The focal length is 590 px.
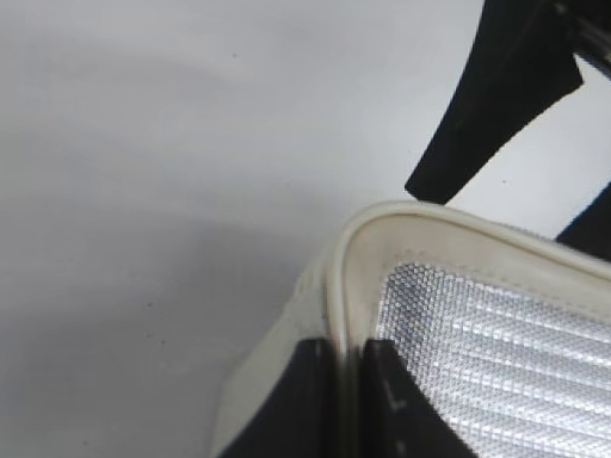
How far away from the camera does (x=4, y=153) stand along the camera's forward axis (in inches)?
9.96

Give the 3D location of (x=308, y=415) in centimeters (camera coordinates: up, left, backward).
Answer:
(-2.8, 0.0, -8.8)

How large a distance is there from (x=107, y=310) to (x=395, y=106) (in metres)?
0.177

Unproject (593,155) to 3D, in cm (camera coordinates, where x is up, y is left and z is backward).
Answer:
(4.3, -16.9, -33.9)

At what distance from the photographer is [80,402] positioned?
9.05 inches

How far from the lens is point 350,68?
1.030 ft

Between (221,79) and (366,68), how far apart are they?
80 mm

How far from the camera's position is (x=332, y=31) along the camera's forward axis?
31.9 cm

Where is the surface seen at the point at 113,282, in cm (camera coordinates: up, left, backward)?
(-2.2, 7.9, -24.7)

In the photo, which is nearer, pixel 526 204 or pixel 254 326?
pixel 254 326

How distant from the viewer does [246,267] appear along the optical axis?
26.3 centimetres

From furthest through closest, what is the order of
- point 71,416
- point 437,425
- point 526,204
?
1. point 526,204
2. point 71,416
3. point 437,425

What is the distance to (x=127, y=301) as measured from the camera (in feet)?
0.807

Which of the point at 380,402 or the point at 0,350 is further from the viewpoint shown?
the point at 0,350

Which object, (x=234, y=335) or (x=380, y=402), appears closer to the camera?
(x=380, y=402)

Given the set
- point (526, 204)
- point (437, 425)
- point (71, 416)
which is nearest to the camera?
point (437, 425)

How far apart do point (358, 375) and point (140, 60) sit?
223mm

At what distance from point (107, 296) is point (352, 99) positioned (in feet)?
0.511

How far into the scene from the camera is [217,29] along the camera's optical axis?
0.300 meters

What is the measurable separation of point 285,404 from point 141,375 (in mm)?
163

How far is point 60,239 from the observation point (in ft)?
0.811

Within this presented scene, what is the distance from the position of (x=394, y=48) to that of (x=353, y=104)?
47mm

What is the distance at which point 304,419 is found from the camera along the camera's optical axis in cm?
8.7
